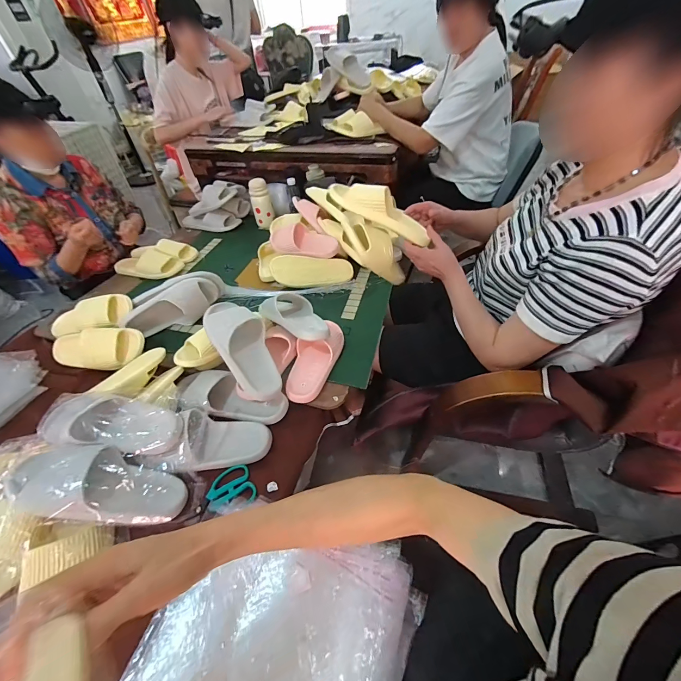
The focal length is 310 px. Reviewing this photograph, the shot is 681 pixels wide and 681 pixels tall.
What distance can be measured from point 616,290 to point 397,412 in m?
0.51

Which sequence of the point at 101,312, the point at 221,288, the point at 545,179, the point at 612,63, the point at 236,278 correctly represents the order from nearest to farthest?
the point at 612,63, the point at 545,179, the point at 101,312, the point at 221,288, the point at 236,278

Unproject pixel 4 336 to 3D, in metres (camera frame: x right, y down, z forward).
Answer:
(-2.108, -0.026, 1.960)

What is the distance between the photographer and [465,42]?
1.23 meters

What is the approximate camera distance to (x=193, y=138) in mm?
1723

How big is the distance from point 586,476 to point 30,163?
2.19m

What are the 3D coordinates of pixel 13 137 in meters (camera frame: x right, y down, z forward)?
(-1.063, -0.660, 1.018)

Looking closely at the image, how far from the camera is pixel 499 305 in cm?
69.3

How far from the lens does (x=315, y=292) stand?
103.2 cm

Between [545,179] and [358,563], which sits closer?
[358,563]

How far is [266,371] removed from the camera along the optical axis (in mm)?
710

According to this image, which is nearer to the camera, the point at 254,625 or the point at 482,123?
the point at 254,625

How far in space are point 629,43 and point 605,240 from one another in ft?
0.78

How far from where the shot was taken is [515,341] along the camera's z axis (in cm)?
62.6

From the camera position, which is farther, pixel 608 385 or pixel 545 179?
pixel 545 179

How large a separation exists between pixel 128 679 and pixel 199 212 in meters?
1.49

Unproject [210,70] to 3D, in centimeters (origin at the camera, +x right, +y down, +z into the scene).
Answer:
(-72.7, -151.1, 175.4)

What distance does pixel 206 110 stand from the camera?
175.6 cm

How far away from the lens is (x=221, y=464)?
0.63 m

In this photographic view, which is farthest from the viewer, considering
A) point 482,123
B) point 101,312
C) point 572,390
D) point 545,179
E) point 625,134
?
point 482,123

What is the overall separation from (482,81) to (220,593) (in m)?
1.67

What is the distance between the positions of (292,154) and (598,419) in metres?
1.43

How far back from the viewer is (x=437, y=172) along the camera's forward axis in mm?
1491
